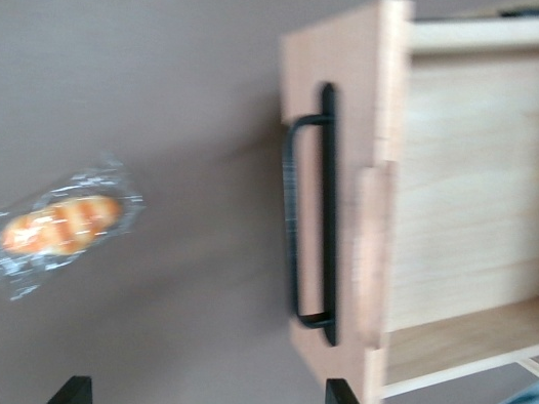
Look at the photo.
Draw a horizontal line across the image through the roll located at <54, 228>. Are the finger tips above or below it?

below

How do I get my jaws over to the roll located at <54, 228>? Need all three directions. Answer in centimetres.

19.9 cm to the left / 1.2 cm up / 31.1 cm forward

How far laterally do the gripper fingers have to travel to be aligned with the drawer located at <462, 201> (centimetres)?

24.6 cm to the right

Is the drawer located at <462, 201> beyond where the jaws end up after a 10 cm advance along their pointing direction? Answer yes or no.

yes

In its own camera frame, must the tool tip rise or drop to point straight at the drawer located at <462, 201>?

up

